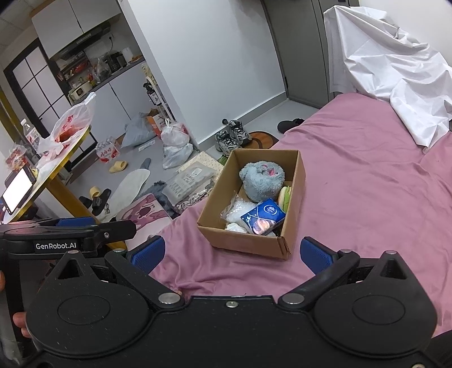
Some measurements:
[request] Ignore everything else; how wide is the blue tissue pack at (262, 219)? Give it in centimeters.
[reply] Approximately 6.5 cm.
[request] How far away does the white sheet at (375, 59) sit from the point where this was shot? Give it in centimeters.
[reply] Approximately 53.3 cm.
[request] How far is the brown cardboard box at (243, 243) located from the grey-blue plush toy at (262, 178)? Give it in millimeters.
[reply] Approximately 131 mm.
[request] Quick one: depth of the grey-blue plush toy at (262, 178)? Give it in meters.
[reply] Approximately 0.395 m.
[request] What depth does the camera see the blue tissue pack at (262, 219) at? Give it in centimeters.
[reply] Approximately 35.4 cm.
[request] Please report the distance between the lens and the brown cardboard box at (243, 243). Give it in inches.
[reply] Approximately 12.9 in.
